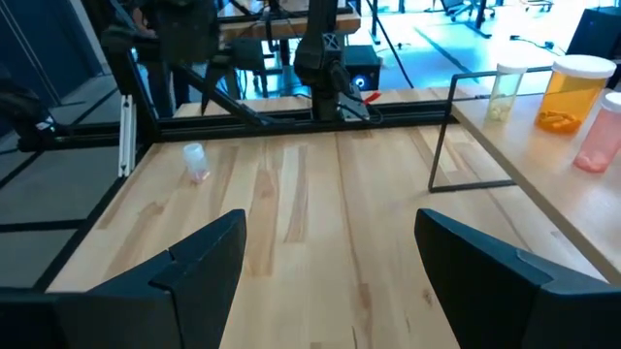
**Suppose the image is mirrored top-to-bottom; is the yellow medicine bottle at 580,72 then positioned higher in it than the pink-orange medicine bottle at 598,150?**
no

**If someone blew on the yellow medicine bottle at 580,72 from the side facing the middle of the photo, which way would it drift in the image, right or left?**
right

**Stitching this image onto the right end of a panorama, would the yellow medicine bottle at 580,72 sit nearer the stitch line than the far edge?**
no

